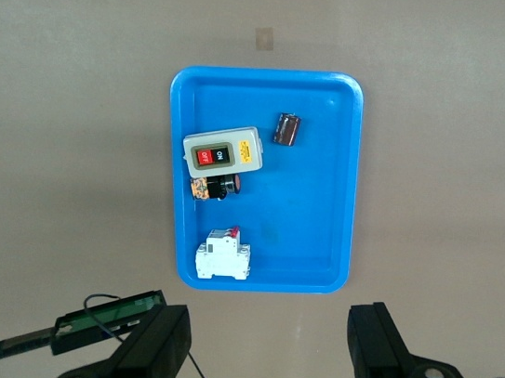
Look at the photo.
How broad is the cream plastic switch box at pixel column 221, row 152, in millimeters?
59
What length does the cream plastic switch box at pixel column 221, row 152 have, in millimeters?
105
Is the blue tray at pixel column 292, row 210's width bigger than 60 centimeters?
no
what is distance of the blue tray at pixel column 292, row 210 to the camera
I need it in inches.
22.1
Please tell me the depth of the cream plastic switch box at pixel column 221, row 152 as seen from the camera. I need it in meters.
0.482
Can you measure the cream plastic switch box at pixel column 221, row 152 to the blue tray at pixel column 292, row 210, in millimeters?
148
